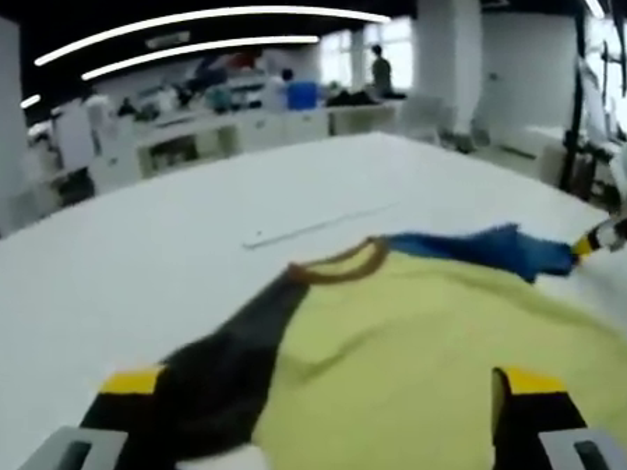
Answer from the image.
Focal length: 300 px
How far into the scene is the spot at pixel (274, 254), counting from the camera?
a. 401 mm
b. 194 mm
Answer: a. 401 mm
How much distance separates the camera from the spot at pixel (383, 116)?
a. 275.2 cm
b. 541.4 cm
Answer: a. 275.2 cm
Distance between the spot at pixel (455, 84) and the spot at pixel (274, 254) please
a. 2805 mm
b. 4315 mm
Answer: b. 4315 mm
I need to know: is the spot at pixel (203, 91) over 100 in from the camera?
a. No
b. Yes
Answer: b. Yes
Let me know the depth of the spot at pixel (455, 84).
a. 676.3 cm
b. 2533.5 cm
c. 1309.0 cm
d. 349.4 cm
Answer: d. 349.4 cm
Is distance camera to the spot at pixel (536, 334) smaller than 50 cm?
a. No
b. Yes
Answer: b. Yes
